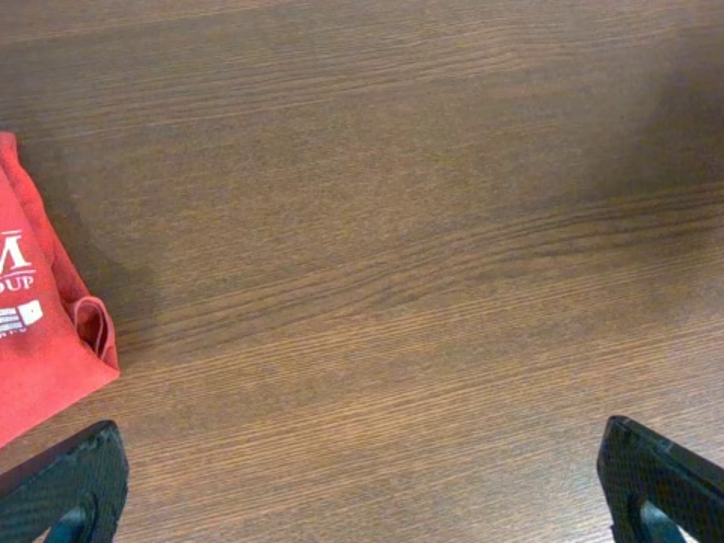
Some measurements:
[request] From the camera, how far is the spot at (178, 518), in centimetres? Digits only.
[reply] 27.0
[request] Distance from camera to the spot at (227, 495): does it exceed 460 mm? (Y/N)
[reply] N
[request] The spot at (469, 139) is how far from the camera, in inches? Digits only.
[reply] 14.4
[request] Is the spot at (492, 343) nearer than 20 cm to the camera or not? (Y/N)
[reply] N
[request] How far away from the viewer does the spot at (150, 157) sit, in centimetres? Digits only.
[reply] 35.0
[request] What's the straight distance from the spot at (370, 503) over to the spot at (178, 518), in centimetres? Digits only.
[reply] 10.7
